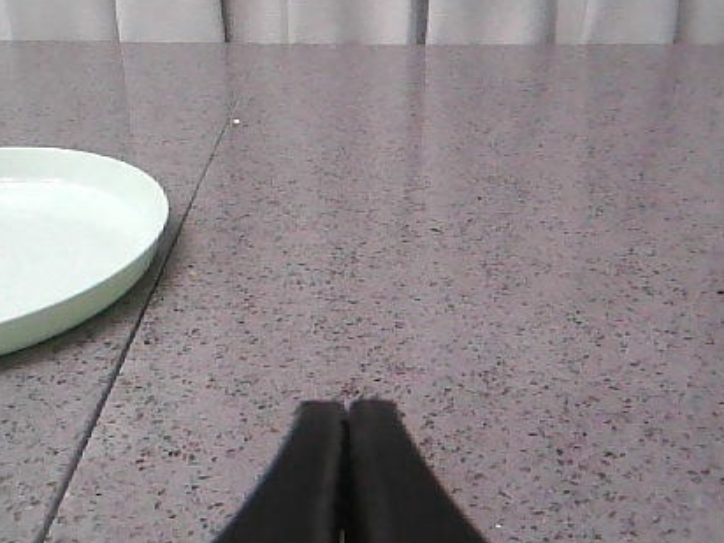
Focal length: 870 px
I'd like the distance from the camera to the surface at (559, 283). I need it in centimeters. -> Its depth is about 36.1 cm.
Which one is more in the foreground, the surface at (531, 371) or the surface at (180, 503)? -> Looks like the surface at (180, 503).
At what distance from the camera does the surface at (503, 58) appear, in centimeters? -> Approximately 67.8 cm.
Please tell me the depth of the surface at (380, 306) as seen from the camera. I need it in centimeters. -> It's roughly 34.3 cm from the lens.
From the surface at (559, 283), how far is the surface at (180, 503), in centimeters? -> Roughly 18.6 cm.
